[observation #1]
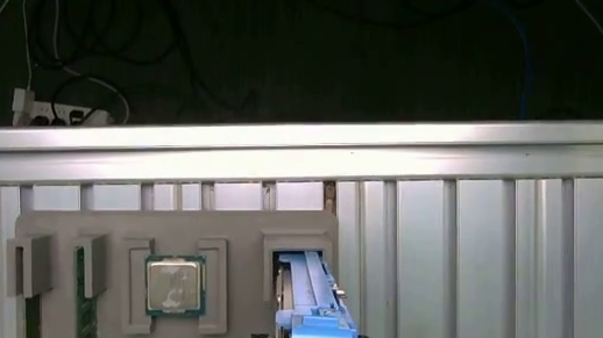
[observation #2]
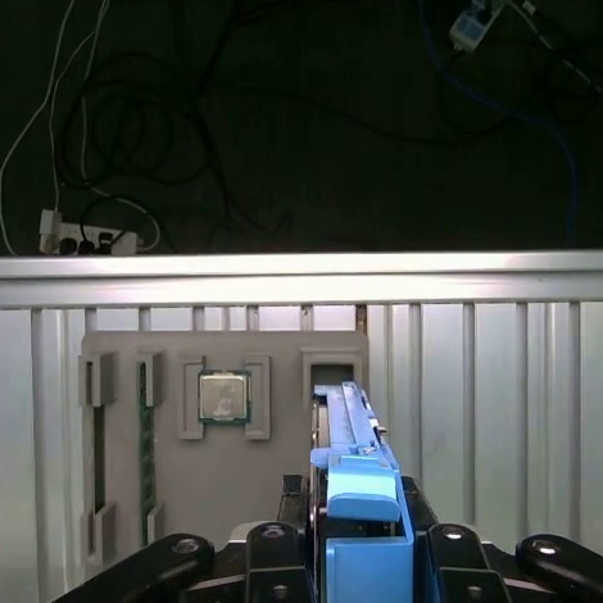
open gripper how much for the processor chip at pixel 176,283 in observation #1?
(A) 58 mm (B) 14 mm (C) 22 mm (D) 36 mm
(D) 36 mm
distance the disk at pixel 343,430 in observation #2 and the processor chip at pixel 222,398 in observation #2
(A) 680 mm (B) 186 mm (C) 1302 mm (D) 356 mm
(B) 186 mm
